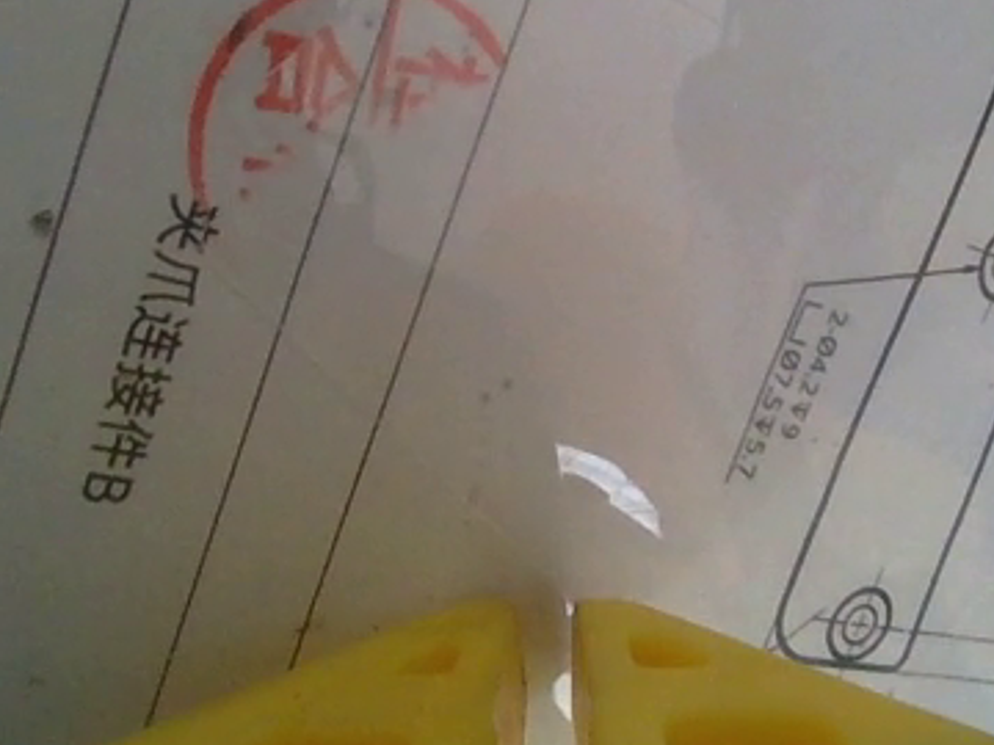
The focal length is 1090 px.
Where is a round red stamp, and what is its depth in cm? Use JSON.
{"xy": [352, 45], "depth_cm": 7.3}
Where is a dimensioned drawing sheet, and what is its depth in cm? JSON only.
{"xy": [352, 111], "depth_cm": 7.4}
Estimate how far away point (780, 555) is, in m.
0.101
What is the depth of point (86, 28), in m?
0.066
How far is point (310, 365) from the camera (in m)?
0.077
